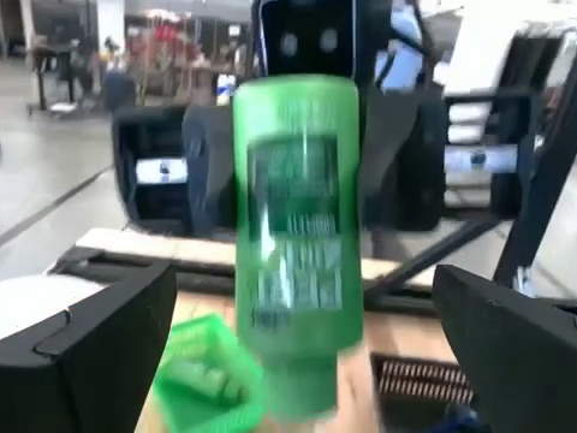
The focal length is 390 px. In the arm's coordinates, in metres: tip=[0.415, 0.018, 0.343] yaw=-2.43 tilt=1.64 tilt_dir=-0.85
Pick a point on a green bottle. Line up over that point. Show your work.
Green bottle: at (296, 110)
Going straight down, the gripper lands at: (306, 288)
Gap right in the picture ≈ -0.007 m
Gap up in the picture ≈ 0.014 m
Picture right, in the arm's axes = (cos(yaw), sin(yaw)) = (cos(-2.43), sin(-2.43)) = (-0.757, -0.653)
Picture up, in the arm's axes = (-sin(yaw), cos(yaw)) = (0.653, -0.757)
Move = gap right * picture right + gap up * picture up = -0.007 * (-0.757, -0.653) + 0.014 * (0.653, -0.757) = (0.014, -0.006) m
New position = tip + move = (0.415, 0.018) + (0.014, -0.006) = (0.429, 0.012) m
Distance to move = sqrt(0.014^2 + (-0.006)^2) = 0.015 m
Lined up already (within 0.02 m)? 0.015 < 0.02, so yes
